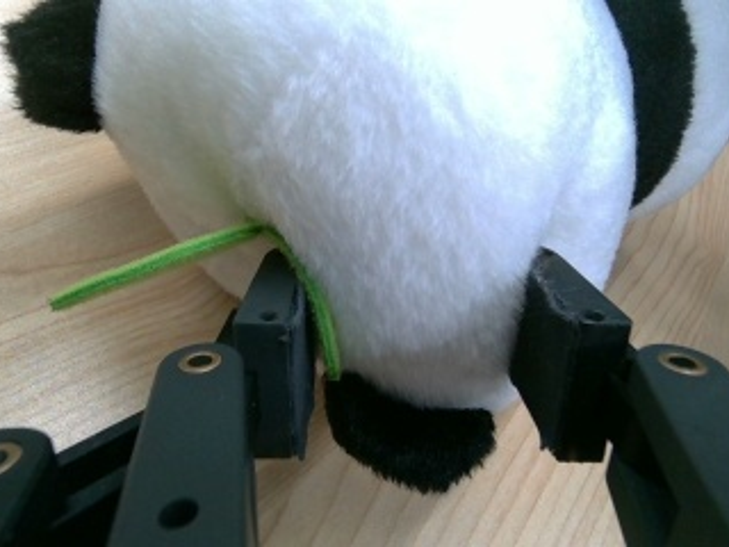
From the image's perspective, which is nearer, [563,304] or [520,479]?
[563,304]

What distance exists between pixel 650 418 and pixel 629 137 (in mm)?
79

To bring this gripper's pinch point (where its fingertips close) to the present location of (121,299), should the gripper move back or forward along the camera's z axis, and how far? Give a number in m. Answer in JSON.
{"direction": "forward", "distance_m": 0.023}

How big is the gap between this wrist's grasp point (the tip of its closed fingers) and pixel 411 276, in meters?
0.022

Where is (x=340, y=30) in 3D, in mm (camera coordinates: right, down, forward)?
(-4, -43, 87)

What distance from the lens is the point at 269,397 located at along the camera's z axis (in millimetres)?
75

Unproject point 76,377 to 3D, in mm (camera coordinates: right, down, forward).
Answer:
(-70, 25, 119)

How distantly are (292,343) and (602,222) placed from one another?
7.1cm

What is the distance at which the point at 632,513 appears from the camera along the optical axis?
67mm

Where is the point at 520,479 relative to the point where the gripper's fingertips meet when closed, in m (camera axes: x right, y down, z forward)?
(0.041, 0.063, 0.044)

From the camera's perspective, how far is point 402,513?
0.440 feet

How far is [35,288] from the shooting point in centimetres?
12.6

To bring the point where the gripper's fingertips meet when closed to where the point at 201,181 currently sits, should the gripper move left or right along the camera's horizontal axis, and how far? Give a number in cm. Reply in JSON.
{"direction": "left", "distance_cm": 3.9}

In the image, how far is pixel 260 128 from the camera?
91 mm

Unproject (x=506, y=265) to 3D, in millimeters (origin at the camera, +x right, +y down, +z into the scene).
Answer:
(24, -1, 84)

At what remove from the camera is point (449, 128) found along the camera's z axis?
9.0 cm

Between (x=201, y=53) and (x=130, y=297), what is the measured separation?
0.241 feet

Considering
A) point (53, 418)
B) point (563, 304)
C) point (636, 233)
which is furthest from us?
point (636, 233)

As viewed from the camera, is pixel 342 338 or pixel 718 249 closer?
pixel 342 338

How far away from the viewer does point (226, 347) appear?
2.87 inches

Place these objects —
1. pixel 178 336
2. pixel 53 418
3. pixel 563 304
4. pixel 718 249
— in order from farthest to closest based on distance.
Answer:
1. pixel 718 249
2. pixel 178 336
3. pixel 53 418
4. pixel 563 304

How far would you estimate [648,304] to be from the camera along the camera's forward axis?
240 millimetres

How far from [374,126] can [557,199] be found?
38 mm

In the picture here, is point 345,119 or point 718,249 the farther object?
point 718,249

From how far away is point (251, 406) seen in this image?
0.072 meters
